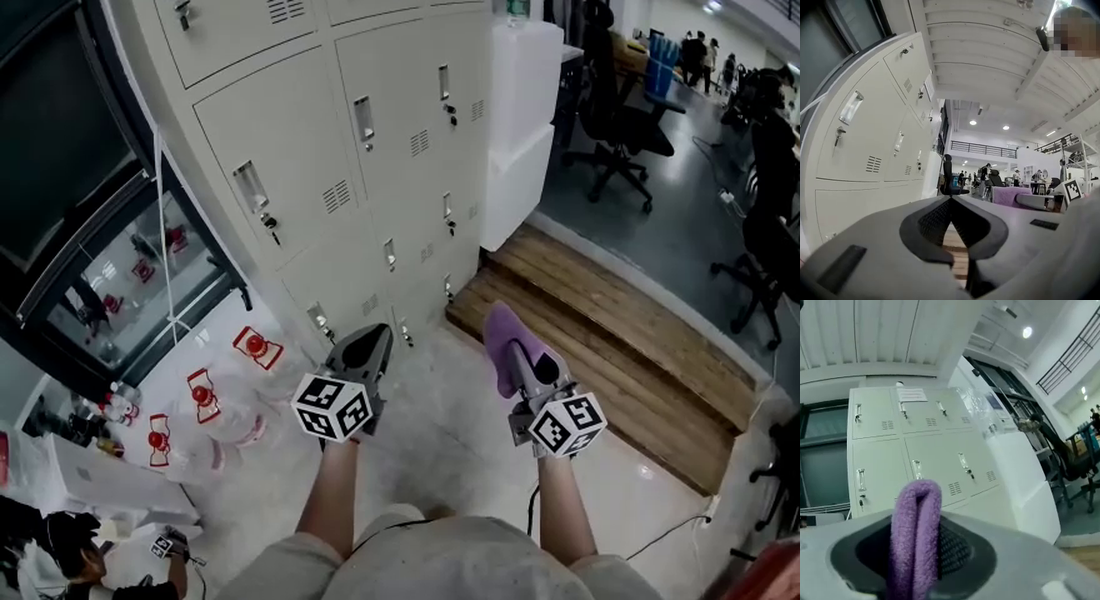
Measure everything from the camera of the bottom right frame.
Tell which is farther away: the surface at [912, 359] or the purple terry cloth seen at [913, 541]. the surface at [912, 359]
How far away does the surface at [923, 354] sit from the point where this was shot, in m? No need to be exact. 1.62m
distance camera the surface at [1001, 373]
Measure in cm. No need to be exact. 440cm
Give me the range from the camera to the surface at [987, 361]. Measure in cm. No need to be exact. 411cm
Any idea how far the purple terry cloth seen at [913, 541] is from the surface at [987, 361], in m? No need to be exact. 5.44m
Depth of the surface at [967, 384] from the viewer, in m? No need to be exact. 2.18m
